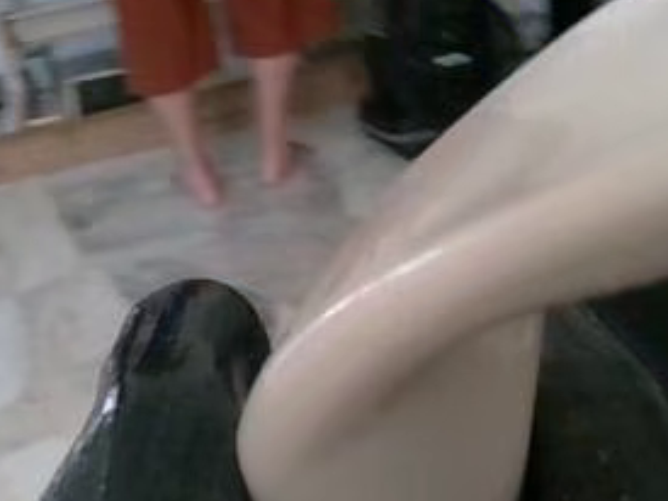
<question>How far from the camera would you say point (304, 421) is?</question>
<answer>60 mm.</answer>
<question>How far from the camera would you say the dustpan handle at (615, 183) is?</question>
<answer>68 mm.</answer>
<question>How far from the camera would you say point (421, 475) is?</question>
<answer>61 mm.</answer>
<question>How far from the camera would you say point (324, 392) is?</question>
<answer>59 mm.</answer>
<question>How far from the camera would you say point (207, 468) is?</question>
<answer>64 mm.</answer>
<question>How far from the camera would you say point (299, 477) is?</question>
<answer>62 mm.</answer>
